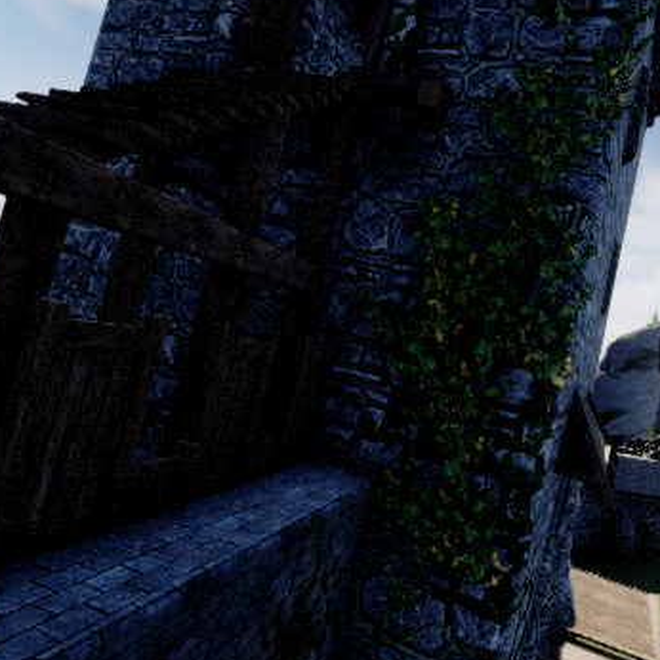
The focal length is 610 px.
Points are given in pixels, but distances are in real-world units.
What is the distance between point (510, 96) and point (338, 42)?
30.5ft

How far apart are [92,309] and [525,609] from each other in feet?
28.3

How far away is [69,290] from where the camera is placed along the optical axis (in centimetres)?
1153

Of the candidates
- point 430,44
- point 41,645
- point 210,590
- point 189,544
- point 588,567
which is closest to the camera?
point 41,645

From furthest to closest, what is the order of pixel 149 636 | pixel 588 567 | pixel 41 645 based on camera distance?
pixel 588 567, pixel 149 636, pixel 41 645

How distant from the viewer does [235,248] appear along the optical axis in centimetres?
635

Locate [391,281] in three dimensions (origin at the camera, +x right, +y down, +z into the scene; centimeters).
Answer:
(94, -74, 876)

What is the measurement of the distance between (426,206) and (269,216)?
2703 mm

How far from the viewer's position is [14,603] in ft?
12.9

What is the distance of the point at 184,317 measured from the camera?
33.9 feet

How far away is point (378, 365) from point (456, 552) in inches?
104

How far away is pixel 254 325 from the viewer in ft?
31.9

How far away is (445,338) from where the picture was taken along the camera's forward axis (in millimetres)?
8152

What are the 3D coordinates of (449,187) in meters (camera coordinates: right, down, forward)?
(1.75, -2.07, 8.48)

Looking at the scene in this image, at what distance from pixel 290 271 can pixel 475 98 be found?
3715 millimetres

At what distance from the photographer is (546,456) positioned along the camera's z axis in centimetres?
796

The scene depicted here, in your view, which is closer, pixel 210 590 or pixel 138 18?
pixel 210 590

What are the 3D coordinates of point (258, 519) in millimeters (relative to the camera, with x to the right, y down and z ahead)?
(-624, 1753, 6082)

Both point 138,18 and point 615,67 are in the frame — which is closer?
point 615,67

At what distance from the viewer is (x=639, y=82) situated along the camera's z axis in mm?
9728

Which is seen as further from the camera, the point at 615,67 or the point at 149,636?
the point at 615,67

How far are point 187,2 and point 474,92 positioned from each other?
19.3 ft

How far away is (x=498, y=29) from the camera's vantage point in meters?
8.33
